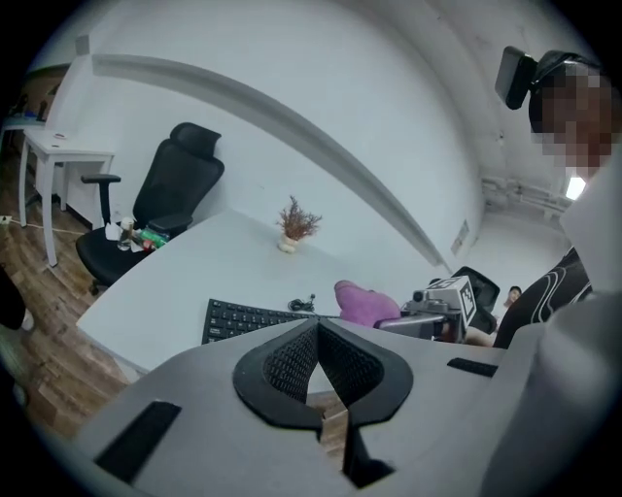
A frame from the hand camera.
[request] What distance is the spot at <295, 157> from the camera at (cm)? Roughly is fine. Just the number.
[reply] 91
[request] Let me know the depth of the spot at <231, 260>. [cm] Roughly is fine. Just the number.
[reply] 42
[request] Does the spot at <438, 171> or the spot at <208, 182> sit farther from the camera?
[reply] spot at <438, 171>
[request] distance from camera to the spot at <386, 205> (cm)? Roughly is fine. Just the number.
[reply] 128
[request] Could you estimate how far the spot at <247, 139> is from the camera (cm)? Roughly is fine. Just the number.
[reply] 78
